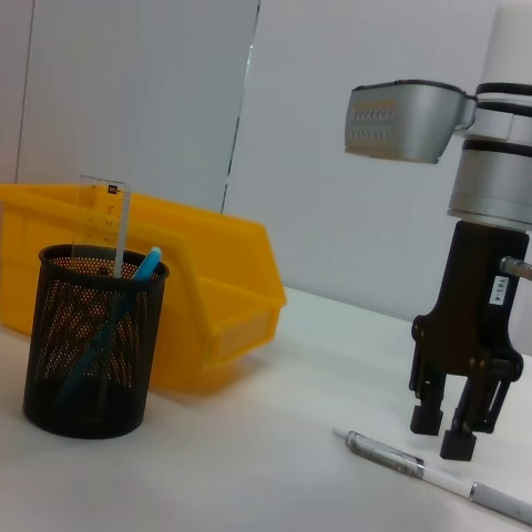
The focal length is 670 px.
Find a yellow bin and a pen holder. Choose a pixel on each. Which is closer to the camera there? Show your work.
Yellow bin: at (224, 294), depth: about 59.6 cm
Pen holder: at (95, 320), depth: about 40.1 cm
Comparison: 40.1 < 59.6
Answer: pen holder
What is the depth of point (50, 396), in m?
0.41
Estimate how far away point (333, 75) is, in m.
0.86
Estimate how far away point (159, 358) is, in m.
0.50
